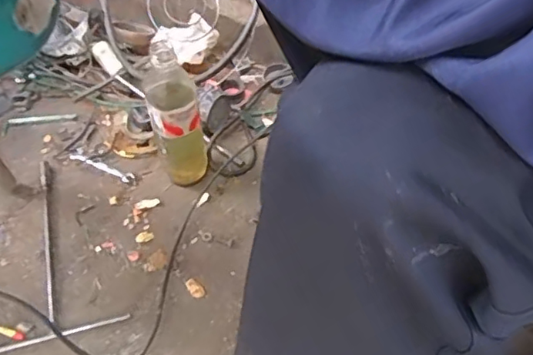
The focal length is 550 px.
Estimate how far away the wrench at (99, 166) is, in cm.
85.2
